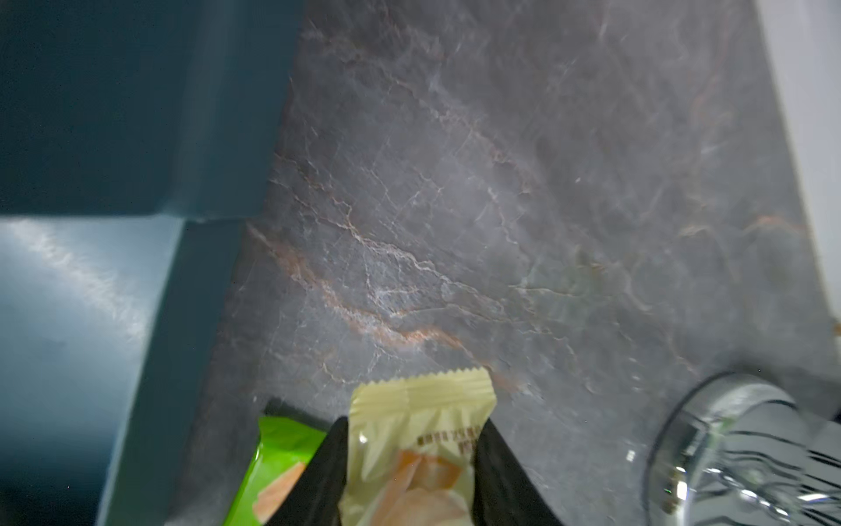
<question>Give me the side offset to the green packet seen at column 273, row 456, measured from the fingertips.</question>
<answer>left by 6 centimetres</answer>
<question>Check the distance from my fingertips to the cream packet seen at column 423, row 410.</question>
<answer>roughly 2 centimetres</answer>
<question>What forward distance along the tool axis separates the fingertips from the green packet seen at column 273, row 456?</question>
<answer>roughly 2 centimetres</answer>
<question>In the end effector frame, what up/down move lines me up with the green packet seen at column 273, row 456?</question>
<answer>down by 5 centimetres</answer>
